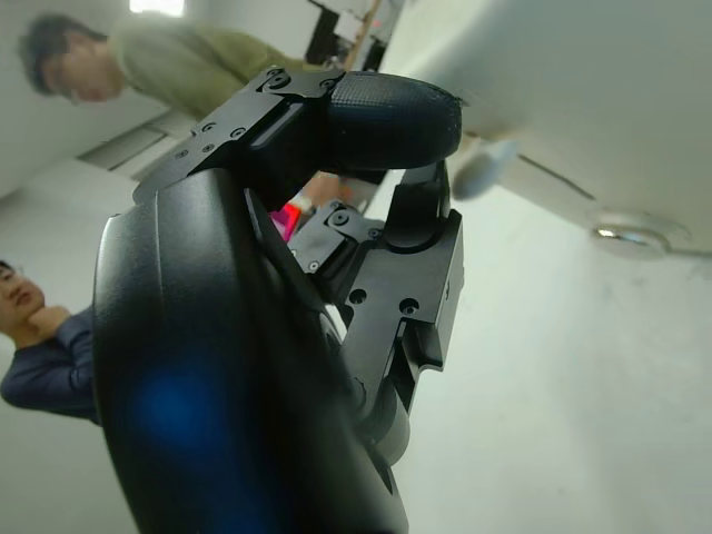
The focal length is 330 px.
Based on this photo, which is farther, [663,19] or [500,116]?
[500,116]

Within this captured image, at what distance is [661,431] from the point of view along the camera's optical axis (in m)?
0.142

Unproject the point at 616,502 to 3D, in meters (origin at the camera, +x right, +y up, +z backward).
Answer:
(0.124, -0.112, -0.147)

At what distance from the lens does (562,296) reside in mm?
213

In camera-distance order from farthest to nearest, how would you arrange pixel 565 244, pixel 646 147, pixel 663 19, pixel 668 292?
pixel 565 244, pixel 668 292, pixel 646 147, pixel 663 19

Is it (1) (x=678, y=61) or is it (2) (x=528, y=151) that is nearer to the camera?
(1) (x=678, y=61)

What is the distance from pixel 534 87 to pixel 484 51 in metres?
0.018

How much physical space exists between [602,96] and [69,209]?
122.03 inches

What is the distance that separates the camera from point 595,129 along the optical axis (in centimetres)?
9.8

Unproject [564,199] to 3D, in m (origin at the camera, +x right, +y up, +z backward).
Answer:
(0.099, 0.027, -0.151)

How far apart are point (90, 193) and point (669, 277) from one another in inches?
126.97

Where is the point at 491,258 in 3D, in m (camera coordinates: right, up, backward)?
(0.125, 0.000, -0.288)

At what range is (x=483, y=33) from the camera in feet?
0.269

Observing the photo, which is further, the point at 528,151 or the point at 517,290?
the point at 517,290

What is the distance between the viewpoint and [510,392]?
8.84 inches

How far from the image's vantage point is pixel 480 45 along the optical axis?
85 mm

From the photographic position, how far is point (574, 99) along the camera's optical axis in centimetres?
9.1

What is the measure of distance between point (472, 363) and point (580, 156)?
199 millimetres

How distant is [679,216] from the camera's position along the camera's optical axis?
0.122m

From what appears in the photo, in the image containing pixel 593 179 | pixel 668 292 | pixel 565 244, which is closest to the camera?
pixel 593 179

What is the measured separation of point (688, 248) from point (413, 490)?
26.8cm

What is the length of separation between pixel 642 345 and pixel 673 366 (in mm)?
16

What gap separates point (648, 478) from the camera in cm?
13.9
